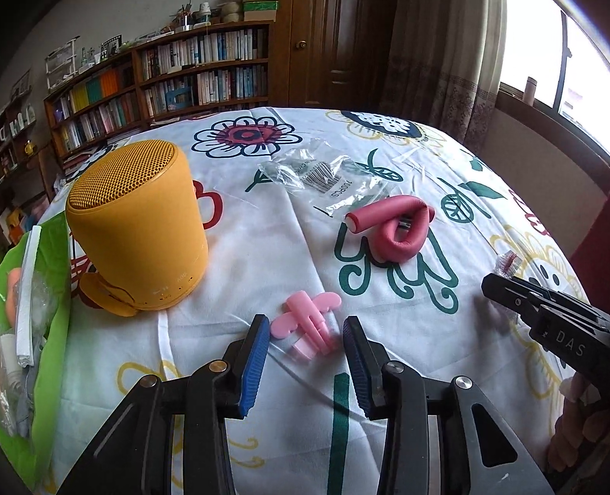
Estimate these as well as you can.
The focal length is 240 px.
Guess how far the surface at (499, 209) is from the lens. 23.1 centimeters
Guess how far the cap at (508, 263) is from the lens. 13.7 centimeters
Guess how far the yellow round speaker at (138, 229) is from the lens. 7.9 centimeters
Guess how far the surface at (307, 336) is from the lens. 12.0 centimeters
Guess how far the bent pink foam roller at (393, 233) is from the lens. 16.3 centimeters
